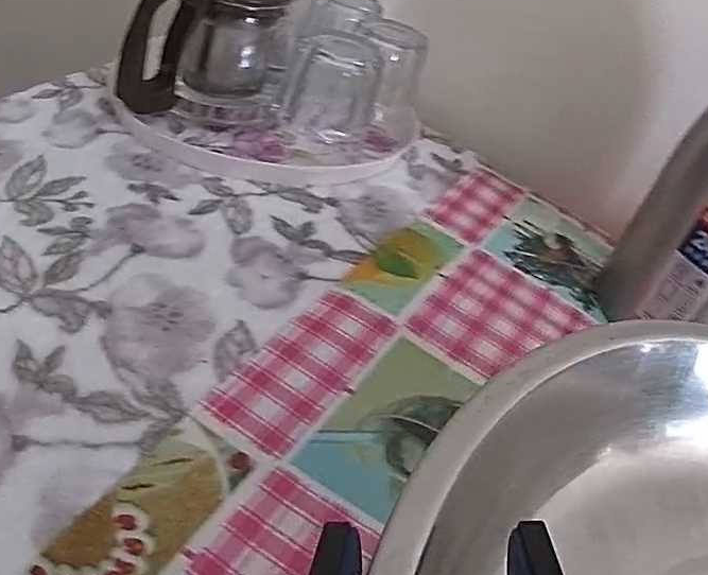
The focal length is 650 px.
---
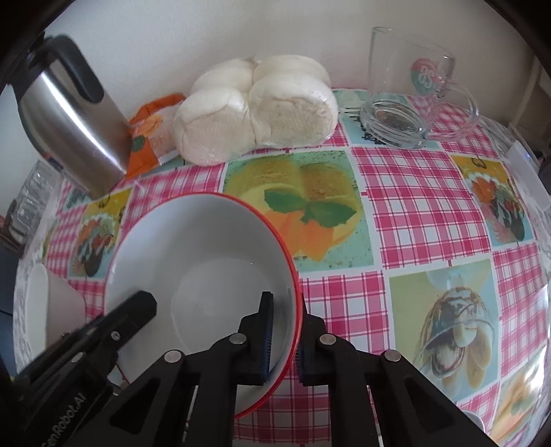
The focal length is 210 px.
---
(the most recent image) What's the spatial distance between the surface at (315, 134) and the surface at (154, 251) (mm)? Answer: 157 mm.
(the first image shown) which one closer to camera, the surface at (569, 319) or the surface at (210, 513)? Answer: The surface at (210, 513).
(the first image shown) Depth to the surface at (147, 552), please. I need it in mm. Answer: 236 mm.
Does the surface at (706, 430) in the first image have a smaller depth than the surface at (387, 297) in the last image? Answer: Nope.
